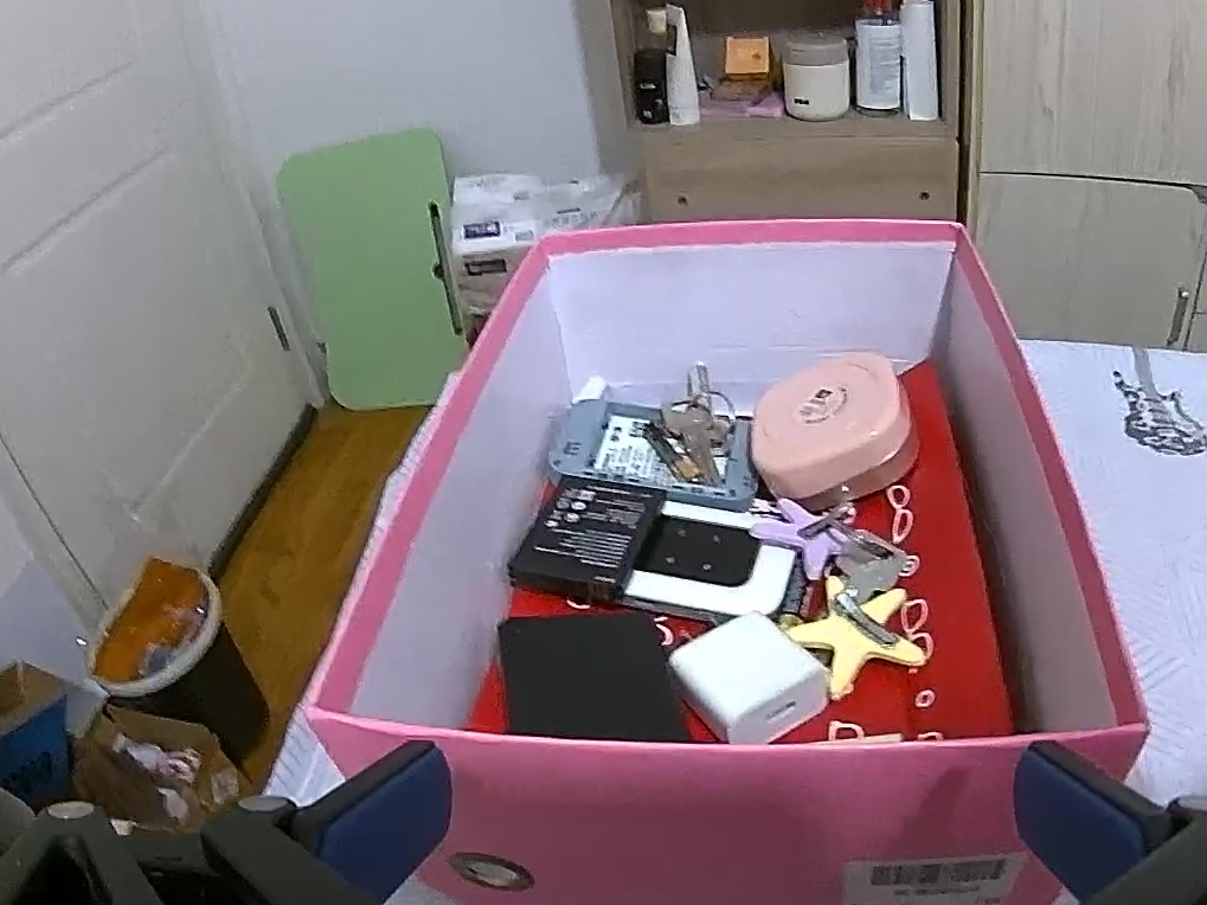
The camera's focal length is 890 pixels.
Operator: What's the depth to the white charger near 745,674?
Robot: approx. 0.310 m
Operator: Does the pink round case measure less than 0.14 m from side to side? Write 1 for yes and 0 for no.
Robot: 1
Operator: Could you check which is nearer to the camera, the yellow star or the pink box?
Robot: the pink box
